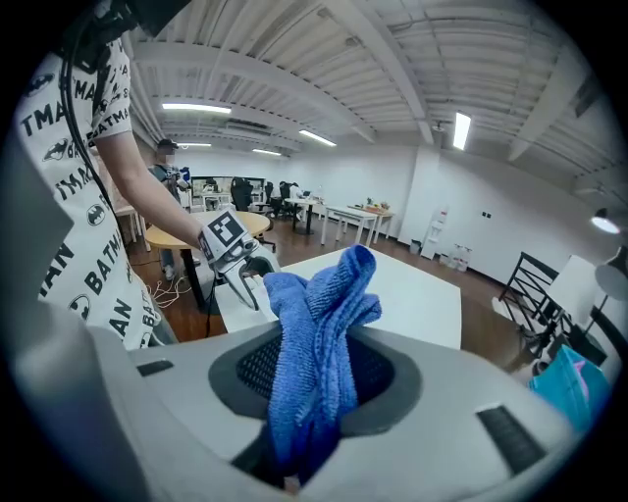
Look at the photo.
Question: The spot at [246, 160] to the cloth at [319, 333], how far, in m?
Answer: about 6.597 metres

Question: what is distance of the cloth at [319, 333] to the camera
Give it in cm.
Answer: about 7.8 centimetres

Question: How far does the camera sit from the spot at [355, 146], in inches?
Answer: about 152.4 inches

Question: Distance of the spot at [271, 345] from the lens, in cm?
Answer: about 7.0 centimetres

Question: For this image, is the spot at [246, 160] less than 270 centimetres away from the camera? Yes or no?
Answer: no

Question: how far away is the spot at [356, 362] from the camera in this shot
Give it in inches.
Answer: about 2.9 inches

